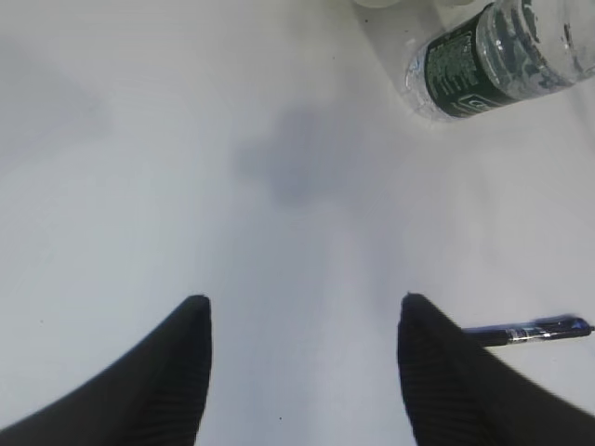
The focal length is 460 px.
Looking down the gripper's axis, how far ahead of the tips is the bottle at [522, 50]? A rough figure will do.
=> approx. 15 cm
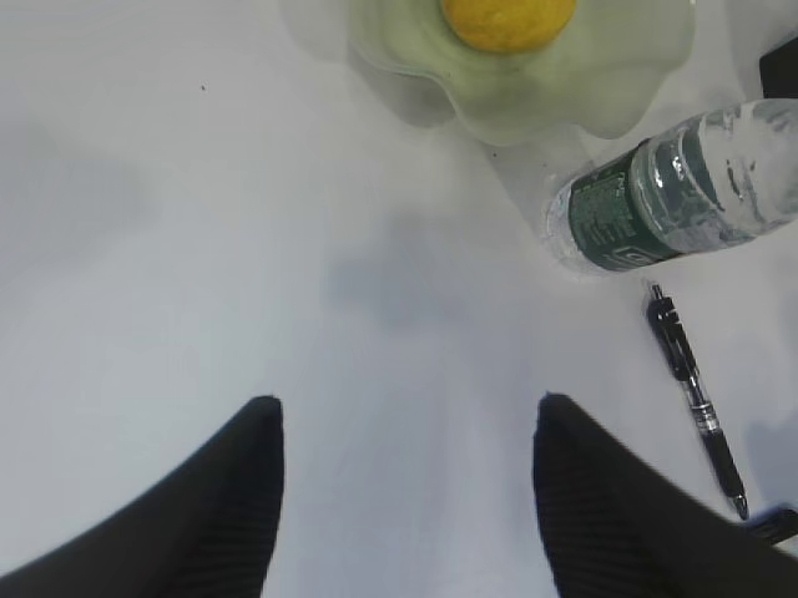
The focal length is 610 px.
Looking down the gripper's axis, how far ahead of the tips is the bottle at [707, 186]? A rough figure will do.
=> approx. 15 cm
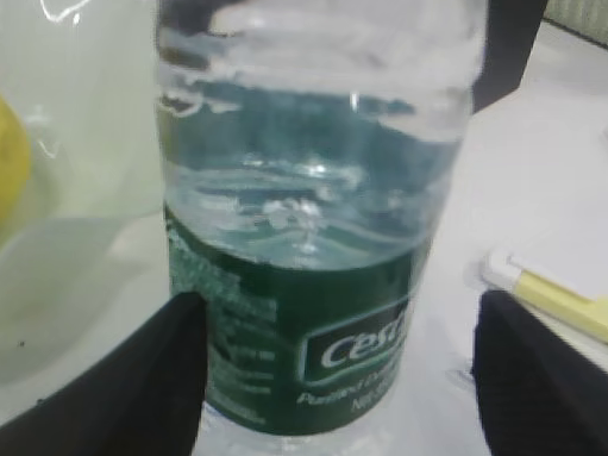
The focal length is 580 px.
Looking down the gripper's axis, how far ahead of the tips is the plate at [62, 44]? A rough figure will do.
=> approx. 16 cm
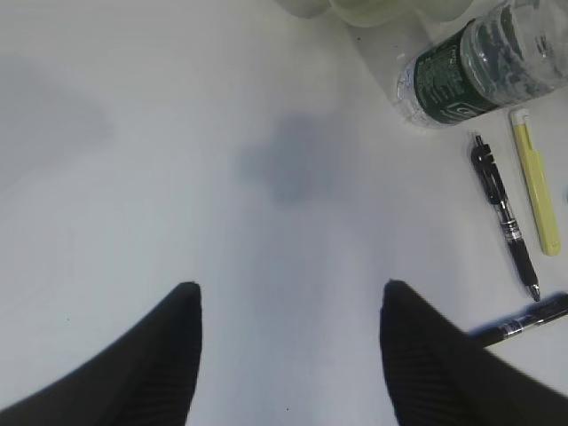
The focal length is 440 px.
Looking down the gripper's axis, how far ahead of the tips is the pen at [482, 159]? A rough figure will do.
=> approx. 24 cm
